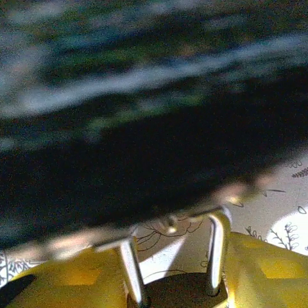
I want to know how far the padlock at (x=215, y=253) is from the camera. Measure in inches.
I'd say 3.4 inches.

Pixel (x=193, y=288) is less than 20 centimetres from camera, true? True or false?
True.

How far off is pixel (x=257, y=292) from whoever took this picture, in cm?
Roughly 5.5 centimetres from the viewpoint.

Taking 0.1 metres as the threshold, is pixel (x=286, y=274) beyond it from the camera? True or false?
False.

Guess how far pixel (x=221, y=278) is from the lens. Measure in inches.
Pixel (x=221, y=278) sits about 3.4 inches away.

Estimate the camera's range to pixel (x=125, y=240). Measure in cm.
8.5 centimetres from the camera.

